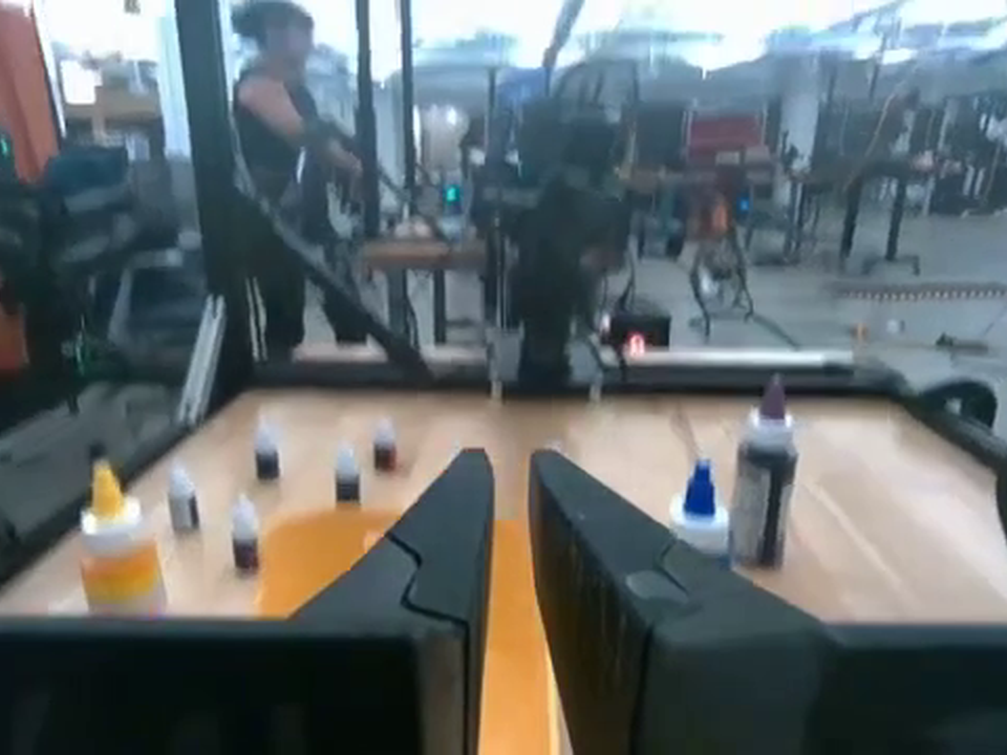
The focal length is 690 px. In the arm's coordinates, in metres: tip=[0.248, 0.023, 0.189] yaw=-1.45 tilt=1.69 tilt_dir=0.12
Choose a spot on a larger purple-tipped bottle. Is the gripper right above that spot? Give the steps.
Larger purple-tipped bottle: pixel (766, 460)
Where the gripper would land: below the picture
Gap right in the picture: about 0.180 m
Gap up in the picture: about 0.290 m
Picture right, in the arm's axes = (cos(yaw), sin(yaw)) = (cos(-1.45), sin(-1.45)) = (0.121, -0.993)
Picture up, in the arm's axes = (-sin(yaw), cos(yaw)) = (0.993, 0.121)
Move = gap right * picture right + gap up * picture up = 0.180 * (0.121, -0.993) + 0.290 * (0.993, 0.121) = (0.310, -0.144) m
New position = tip + move = (0.248, 0.023) + (0.310, -0.144) = (0.558, -0.121) m
Distance to move = sqrt(0.310^2 + (-0.144)^2) = 0.342 m
Lined up (within 0.02 m)? 0.342 >= 0.02, so no
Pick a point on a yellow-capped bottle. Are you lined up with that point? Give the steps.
Yellow-capped bottle: pixel (122, 565)
Where the gripper would land: below the picture
Gap right in the picture: about -0.168 m
Gap up in the picture: about 0.188 m
Picture right, in the arm's axes = (cos(yaw), sin(yaw)) = (cos(-1.45), sin(-1.45)) = (0.121, -0.993)
Picture up, in the arm's axes = (-sin(yaw), cos(yaw)) = (0.993, 0.121)
Move = gap right * picture right + gap up * picture up = -0.168 * (0.121, -0.993) + 0.188 * (0.993, 0.121) = (0.166, 0.190) m
New position = tip + move = (0.248, 0.023) + (0.166, 0.190) = (0.414, 0.213) m
Distance to move = sqrt(0.166^2 + 0.190^2) = 0.252 m
Lined up (within 0.02 m)? 0.252 >= 0.02, so no
